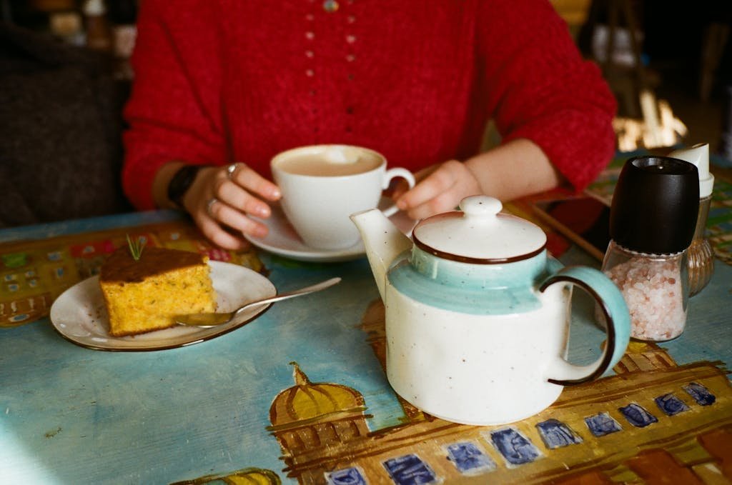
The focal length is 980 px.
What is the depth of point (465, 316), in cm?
64.1
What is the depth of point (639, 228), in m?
0.729
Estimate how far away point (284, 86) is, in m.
1.170
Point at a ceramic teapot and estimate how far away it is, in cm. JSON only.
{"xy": [482, 312], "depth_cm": 63.9}
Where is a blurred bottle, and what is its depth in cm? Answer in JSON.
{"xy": [705, 199], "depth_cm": 79.1}
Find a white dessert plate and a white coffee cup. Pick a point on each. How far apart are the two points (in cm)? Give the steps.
White dessert plate: at (94, 316), depth ≈ 81.4 cm
White coffee cup: at (331, 190), depth ≈ 88.9 cm
Offset in the image plane ≈ 22.3 cm
Depth offset = 88.9 - 81.4 = 7.5 cm
Total distance = √(offset in the image plane² + depth offset²) = √(22.3² + 7.5²) = 23.5 cm
